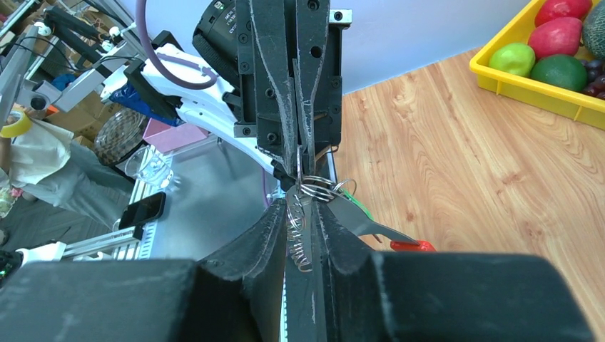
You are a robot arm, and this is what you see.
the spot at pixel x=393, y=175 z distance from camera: 0.57 m
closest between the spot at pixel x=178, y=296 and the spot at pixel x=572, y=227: The spot at pixel x=178, y=296
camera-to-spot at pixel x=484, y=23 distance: 0.67 m
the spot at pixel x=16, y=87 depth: 0.56 m
